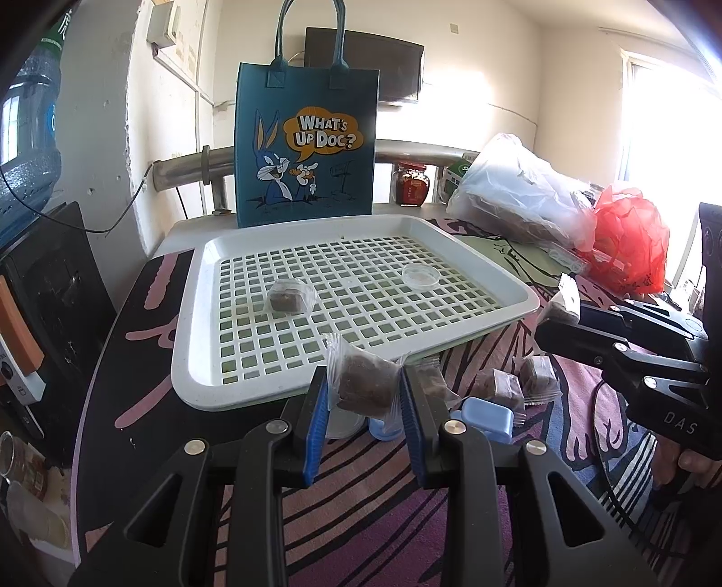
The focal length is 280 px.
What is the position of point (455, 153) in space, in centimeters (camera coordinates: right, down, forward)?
(23.8, -38.3, 60.9)

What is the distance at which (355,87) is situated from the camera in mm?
385

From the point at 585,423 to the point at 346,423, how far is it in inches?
7.53

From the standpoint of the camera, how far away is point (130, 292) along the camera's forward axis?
9.97 inches

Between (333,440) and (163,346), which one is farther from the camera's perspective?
(163,346)

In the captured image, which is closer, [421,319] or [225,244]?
[421,319]

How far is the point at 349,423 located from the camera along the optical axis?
0.163 meters

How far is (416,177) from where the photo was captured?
567 millimetres

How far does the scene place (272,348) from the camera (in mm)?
197

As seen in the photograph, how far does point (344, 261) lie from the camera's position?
1.049ft

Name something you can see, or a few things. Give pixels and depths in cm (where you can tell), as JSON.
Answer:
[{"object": "wrapped brown snack", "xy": [364, 384], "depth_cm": 11.3}, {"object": "blue tote bag", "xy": [307, 145], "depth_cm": 42.5}, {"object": "small clear lid", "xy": [422, 276]}, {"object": "white slotted tray", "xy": [519, 296]}]

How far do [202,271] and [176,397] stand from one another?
13.3cm

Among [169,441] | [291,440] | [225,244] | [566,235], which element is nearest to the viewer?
[291,440]

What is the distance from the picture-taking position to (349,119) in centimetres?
41.9

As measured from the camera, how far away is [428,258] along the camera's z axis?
0.342m

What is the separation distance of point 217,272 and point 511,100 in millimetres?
2564

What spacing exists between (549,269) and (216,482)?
479mm

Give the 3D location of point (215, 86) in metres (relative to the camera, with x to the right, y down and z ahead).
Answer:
(-0.789, -1.158, 0.977)
